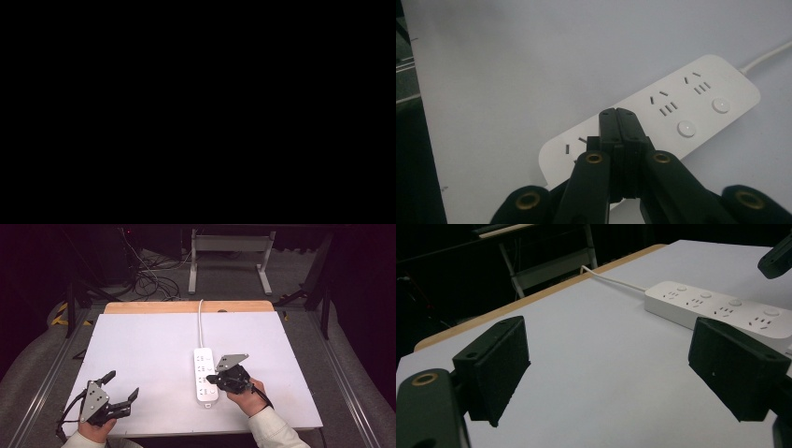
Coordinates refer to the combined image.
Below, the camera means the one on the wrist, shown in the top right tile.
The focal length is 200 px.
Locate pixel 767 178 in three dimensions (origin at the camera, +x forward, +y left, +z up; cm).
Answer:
(18.1, -15.6, -6.0)

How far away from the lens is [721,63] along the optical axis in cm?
20.2

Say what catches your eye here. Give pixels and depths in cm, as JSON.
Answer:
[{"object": "power strip", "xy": [694, 102], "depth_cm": 18.0}]

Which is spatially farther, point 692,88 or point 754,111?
point 754,111

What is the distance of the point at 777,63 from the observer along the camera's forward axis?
24.6 centimetres

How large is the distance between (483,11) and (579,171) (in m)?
0.30

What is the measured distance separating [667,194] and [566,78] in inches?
7.44

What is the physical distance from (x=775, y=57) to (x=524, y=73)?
30.7 cm

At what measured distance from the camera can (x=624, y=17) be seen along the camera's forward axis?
279mm

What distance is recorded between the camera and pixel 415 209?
0.16 metres

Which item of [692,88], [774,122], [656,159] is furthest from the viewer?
[774,122]

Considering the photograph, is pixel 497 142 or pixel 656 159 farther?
pixel 497 142

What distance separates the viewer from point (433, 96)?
20.9cm

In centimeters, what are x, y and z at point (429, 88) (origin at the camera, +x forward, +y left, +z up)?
(21.4, 17.5, 2.4)

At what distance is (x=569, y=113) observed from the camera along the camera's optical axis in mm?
205

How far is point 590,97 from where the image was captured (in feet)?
0.71

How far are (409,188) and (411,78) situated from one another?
0.13 m

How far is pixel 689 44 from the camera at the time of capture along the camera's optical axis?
0.846 feet
